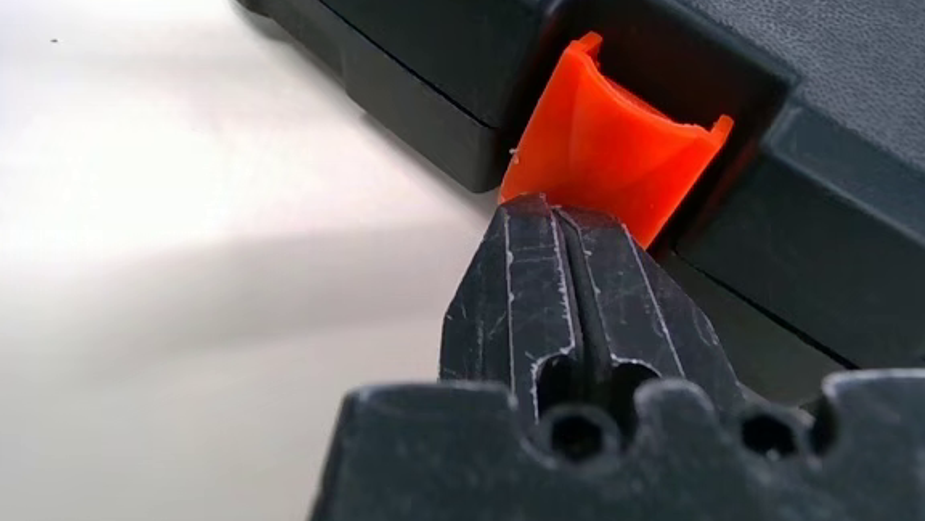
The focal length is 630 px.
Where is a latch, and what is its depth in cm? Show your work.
Location: (617, 148)
Edge pixels: (534, 109), (681, 201)
Apparent span = √((681 - 534)² + (201 - 109)²) = 173 px
True span ≈ 2.5 cm
Distance = focal length × true span / apparent span = 630 × 2.5 / 173 = 9.1 cm
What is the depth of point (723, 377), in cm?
6.0
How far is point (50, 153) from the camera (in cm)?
12.0
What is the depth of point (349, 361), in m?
0.109
